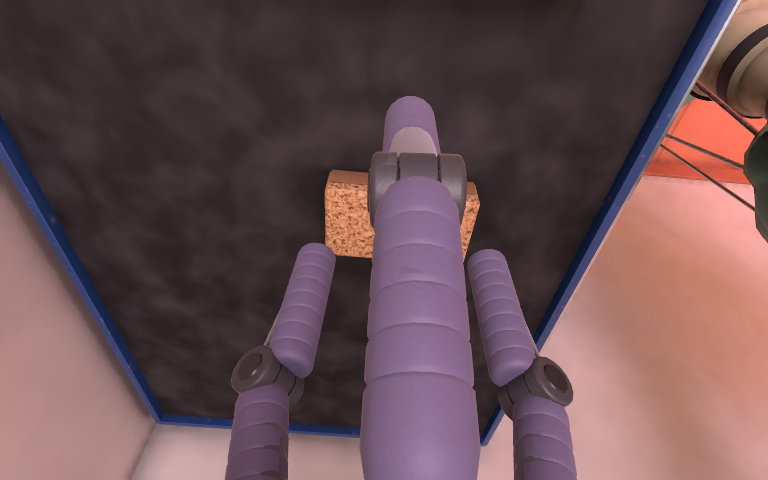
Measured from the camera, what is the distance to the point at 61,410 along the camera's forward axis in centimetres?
39.9

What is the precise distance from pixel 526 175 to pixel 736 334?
82.2 centimetres

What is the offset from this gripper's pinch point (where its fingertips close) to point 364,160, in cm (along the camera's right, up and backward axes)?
(-2.1, 5.8, -16.8)

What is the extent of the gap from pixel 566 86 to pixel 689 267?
3.088ft

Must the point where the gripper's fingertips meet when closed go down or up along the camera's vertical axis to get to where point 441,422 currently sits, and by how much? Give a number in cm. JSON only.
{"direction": "down", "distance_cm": 2.0}

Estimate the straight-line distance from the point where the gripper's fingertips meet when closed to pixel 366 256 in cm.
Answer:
19.1

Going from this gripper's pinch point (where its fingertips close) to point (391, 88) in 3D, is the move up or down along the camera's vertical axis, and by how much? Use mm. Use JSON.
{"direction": "up", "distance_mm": 98}

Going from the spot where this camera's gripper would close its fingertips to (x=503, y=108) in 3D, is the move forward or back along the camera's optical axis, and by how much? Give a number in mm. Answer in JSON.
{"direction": "forward", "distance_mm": 139}

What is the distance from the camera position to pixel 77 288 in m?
0.38

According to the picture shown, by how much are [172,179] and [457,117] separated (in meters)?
0.22

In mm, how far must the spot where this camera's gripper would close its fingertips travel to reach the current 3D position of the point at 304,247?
38

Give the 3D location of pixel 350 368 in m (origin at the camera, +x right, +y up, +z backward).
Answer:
(-0.039, -0.150, -0.475)

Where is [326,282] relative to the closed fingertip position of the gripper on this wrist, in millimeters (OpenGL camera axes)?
(-26, -15, -5)

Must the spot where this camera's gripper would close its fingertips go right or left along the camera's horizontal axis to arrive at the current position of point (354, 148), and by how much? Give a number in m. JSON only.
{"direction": "left", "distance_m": 0.028}

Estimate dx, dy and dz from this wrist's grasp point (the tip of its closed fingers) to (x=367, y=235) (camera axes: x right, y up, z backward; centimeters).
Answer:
(-1.9, 0.3, -17.6)

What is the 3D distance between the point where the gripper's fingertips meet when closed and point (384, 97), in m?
0.17

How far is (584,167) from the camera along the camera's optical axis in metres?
0.30

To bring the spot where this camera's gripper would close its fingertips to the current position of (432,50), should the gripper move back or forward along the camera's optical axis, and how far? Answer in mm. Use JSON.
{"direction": "forward", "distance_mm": 118}

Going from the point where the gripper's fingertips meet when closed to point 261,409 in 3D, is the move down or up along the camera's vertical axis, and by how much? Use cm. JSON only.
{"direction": "down", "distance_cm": 4.2}

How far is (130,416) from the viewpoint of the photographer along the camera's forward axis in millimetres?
521
